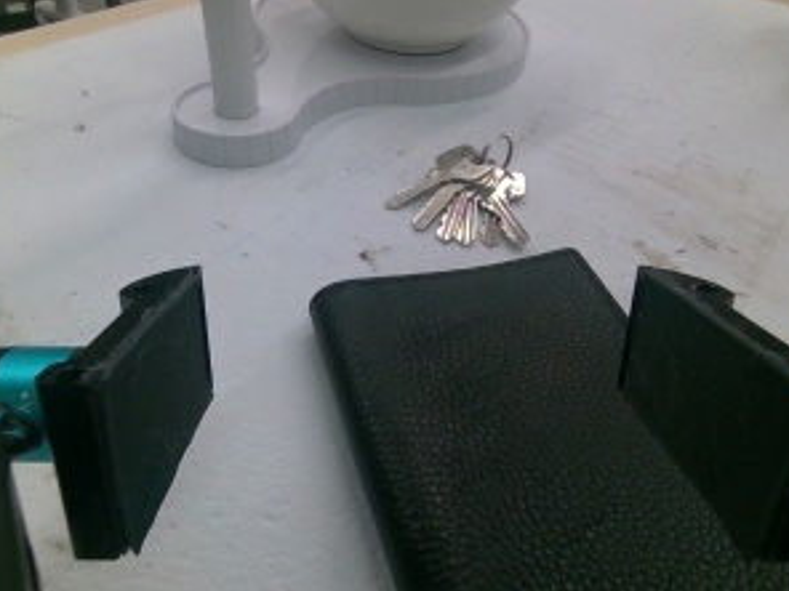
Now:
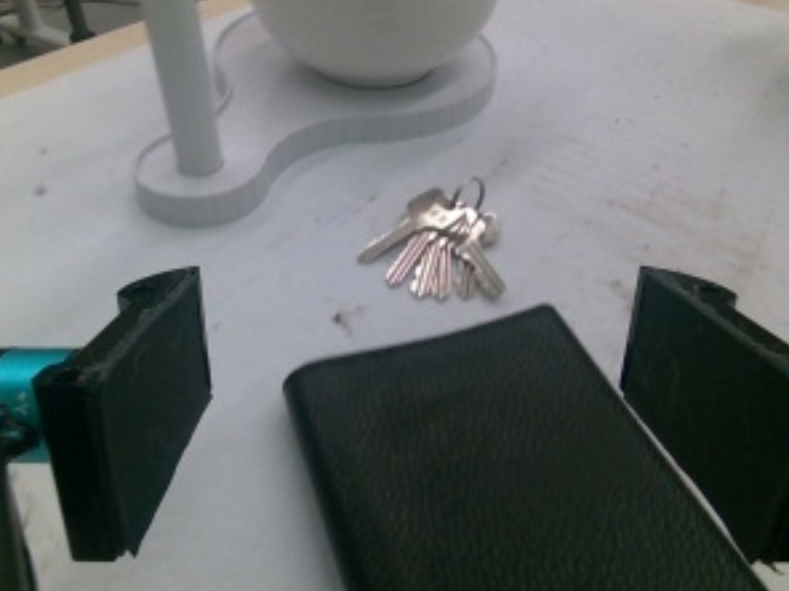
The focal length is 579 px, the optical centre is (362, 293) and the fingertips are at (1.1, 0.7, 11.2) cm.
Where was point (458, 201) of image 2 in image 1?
[486, 157]
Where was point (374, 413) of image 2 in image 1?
[399, 330]
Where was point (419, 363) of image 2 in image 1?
[444, 291]
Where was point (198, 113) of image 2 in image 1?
[240, 59]
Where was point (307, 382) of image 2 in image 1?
[334, 299]
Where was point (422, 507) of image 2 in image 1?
[443, 414]
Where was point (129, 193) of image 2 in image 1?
[165, 133]
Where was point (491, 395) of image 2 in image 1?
[513, 323]
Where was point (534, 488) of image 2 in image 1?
[553, 406]
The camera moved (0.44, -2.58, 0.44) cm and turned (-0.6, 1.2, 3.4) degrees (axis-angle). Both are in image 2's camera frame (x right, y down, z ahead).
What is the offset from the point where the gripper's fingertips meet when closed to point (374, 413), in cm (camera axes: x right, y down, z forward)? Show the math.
In image 1: (399, 330)
Lens distortion: small
With the camera's turn undone = (399, 330) rotated by (0.6, -1.2, -3.4) degrees = (389, 322)
Disparity in y = 322 − 413 = -91 px
Pixels from centre = 322 − 293 = 29 px
Depth = (focal length × move down − pixels from centre × move ahead) / disparity = (579 × (-2.58) − 29 × 0.44) / (-91) = (-1493.82 − 12.76) / (-91) = -1506.58 / (-91) = 16.6 cm
Right of the camera = (x − centre x) × depth / focal length = (374 − 362) × 16.6 / 579 = 0.3 cm
Down from the camera = (y − centre y) × depth / focal length = (413 − 293) × 16.6 / 579 = 3.4 cm
From the fingertips = (right, down, depth) − fingertips = (0.3, 3.4, 16.6) − (1.1, 0.7, 11.2) = (-0.8, 2.7, 5.4) cm
Would the fingertips close on that exact spot? no
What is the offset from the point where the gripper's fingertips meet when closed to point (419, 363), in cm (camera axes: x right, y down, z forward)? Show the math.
In image 1: (444, 291)
Lens distortion: small
With the camera's turn undone = (444, 291) rotated by (0.6, -1.2, -3.4) degrees = (431, 280)
Disparity in y = 280 − 363 = -83 px
Pixels from centre = 280 − 293 = -13 px
Depth = (focal length × move down − pixels from centre × move ahead) / disparity = (579 × (-2.58) − (-13) × 0.44) / (-83) = (-1493.82 − (-5.72)) / (-83) = -1488.1 / (-83) = 17.9 cm
Right of the camera = (x − centre x) × depth / focal length = (419 − 362) × 17.9 / 579 = 1.8 cm
Down from the camera = (y − centre y) × depth / focal length = (363 − 293) × 17.9 / 579 = 2.2 cm
From the fingertips = (right, down, depth) − fingertips = (1.8, 2.2, 17.9) − (1.1, 0.7, 11.2) = (0.7, 1.5, 6.7) cm
Would the fingertips close on that exact spot? no
